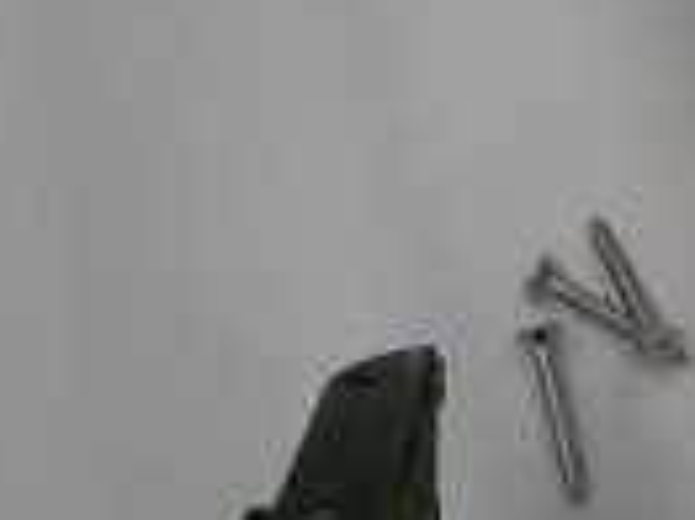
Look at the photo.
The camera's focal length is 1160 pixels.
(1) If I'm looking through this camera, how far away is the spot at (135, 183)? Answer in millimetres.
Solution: It's 180 millimetres away.
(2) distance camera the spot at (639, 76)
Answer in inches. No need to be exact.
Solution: Depth: 7 inches.
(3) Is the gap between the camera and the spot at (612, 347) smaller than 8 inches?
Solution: yep
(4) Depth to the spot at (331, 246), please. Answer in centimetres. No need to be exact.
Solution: The spot at (331, 246) sits about 17 centimetres away.
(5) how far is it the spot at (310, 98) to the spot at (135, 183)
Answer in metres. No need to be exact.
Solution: Roughly 0.03 metres in a straight line.
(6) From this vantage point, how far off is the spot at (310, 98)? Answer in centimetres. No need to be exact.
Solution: 18 centimetres, roughly.
